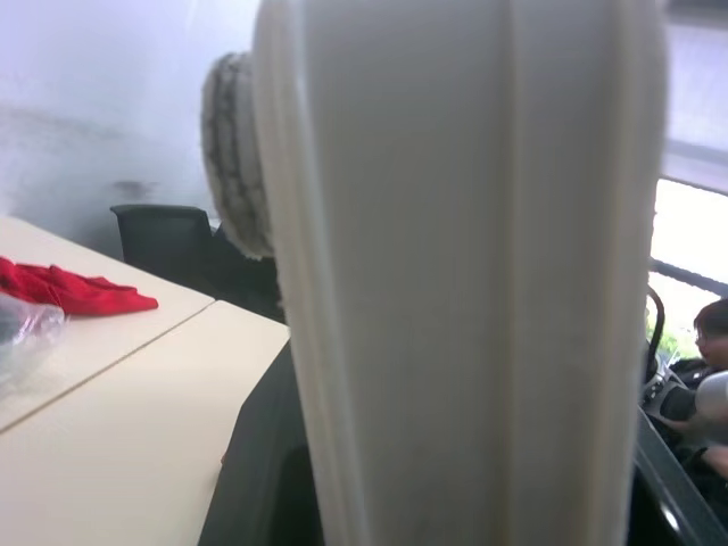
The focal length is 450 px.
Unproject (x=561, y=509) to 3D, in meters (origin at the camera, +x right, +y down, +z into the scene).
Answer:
(0.030, 0.035, 0.067)

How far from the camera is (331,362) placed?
2.52 inches

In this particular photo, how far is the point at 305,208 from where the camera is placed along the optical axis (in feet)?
0.199

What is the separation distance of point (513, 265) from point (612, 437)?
2.9 centimetres

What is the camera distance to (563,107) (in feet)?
0.183

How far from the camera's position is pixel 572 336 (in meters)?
0.061

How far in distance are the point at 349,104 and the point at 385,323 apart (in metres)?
0.030

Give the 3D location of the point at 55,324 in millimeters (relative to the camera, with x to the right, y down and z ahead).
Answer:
(-278, 45, 400)

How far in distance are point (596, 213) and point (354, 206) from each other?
3.1cm

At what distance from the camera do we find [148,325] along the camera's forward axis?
1.825ft

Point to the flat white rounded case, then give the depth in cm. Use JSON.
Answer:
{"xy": [455, 284], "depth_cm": 6.2}

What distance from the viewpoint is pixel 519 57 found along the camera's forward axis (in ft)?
0.181

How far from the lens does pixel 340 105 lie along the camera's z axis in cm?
5.8

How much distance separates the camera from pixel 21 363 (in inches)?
15.20

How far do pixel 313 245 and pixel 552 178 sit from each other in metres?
0.033
